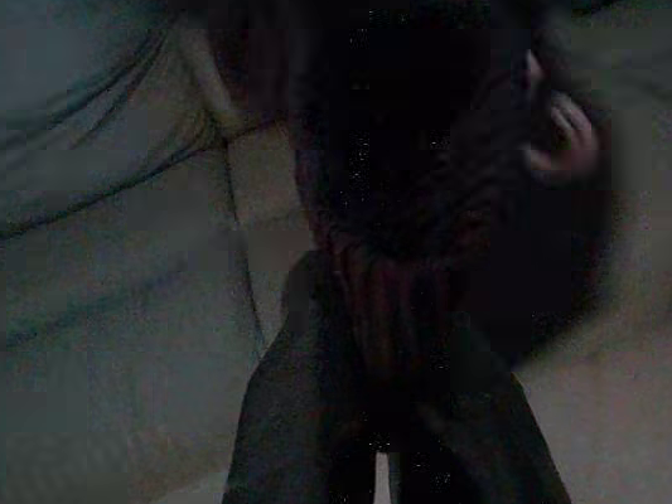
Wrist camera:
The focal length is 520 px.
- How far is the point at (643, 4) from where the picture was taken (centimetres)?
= 82.4
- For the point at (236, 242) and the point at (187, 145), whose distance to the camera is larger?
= point at (187, 145)
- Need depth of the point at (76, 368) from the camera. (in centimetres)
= 56.2
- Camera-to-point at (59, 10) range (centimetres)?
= 74.5
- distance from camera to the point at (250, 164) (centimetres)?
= 77.4
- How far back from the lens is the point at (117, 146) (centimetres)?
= 81.9
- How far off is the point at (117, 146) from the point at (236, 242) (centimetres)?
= 33.1
